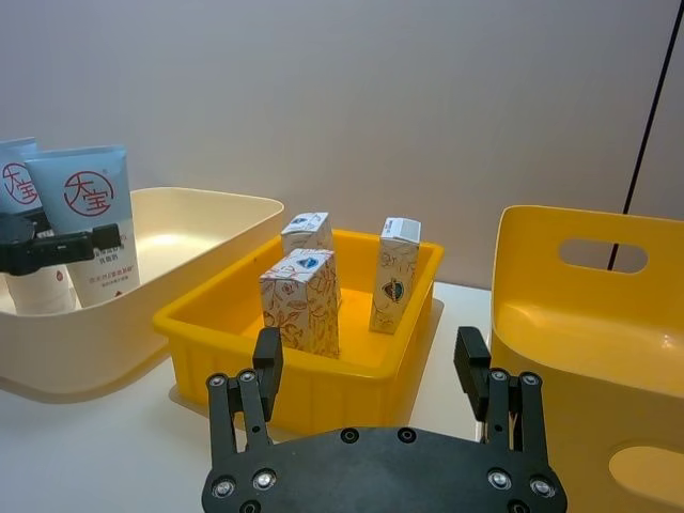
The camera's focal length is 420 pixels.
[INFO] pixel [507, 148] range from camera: 45.3 cm
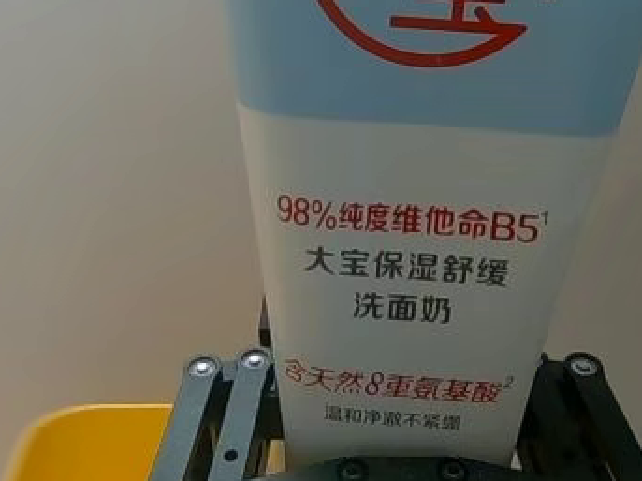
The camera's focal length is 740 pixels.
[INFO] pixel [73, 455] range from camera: 35.7 cm
